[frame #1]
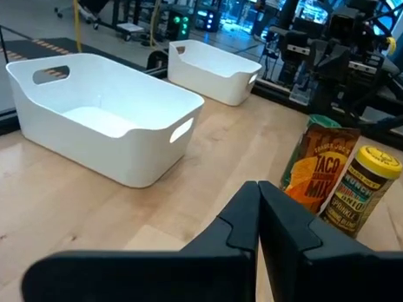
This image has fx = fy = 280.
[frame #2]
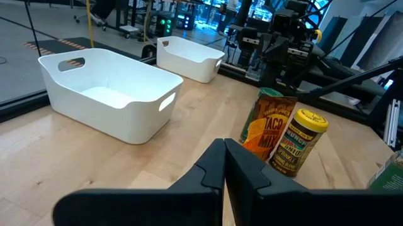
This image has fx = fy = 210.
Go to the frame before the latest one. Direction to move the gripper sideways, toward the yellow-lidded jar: right.
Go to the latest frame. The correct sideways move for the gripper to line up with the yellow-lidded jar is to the right.
